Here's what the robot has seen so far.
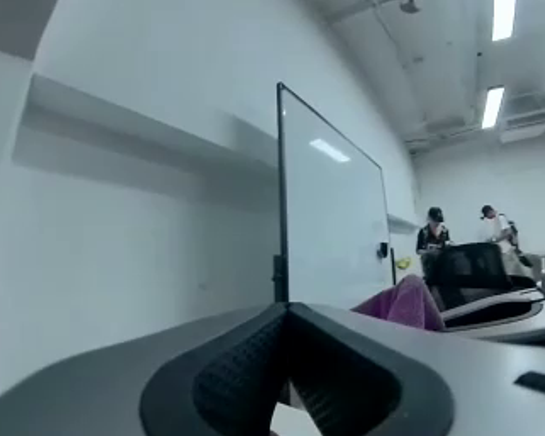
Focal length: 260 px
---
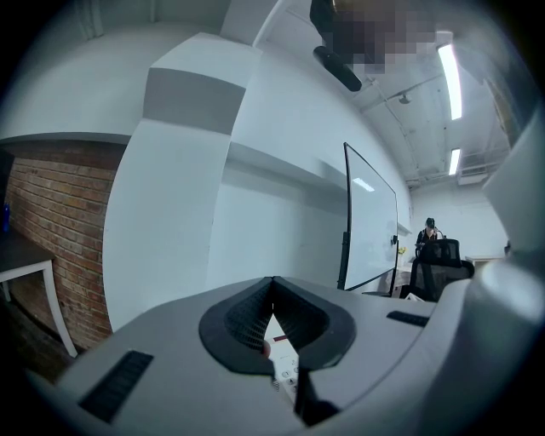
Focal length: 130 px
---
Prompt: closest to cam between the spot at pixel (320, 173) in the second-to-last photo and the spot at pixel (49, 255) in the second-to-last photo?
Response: spot at pixel (49, 255) in the second-to-last photo

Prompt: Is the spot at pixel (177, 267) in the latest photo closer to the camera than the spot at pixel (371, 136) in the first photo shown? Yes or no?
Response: yes

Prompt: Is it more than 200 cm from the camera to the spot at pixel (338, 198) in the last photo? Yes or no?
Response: no

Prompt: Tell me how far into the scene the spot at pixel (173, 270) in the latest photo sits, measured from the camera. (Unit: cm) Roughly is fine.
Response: 35

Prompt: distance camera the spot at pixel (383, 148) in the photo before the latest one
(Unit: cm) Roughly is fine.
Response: 272

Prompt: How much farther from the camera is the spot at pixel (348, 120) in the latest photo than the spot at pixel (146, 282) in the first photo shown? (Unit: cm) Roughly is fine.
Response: 47

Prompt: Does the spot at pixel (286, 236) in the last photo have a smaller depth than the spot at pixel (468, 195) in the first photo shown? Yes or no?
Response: yes

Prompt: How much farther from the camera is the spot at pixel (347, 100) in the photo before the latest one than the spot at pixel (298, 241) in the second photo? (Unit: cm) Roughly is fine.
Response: 108

